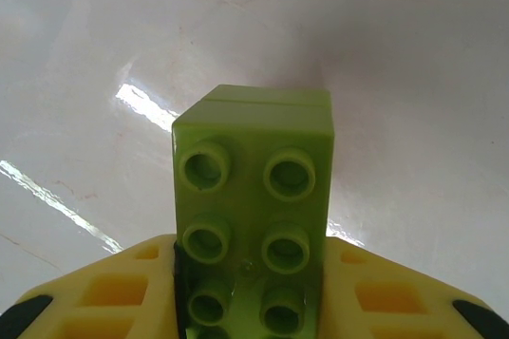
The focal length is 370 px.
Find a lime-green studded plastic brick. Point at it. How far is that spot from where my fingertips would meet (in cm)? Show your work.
Where the fingertips would meet: at (251, 255), depth ≈ 9.4 cm
Lime-green studded plastic brick: at (253, 146), depth ≈ 7.3 cm
Ahead = object depth - fingertip depth = 7.3 - 9.4 = -2.1 cm
Right of the fingertips ≈ 0.0 cm
Down from the fingertips ≈ -2.9 cm
Total distance = sqrt(ahead^2 + right^2 + down^2) = sqrt((-2.1)^2 + 0.0^2 + (-2.9)^2) = 3.6 cm
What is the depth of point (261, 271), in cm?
8.0
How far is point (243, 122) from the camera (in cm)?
7.4
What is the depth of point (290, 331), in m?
0.08
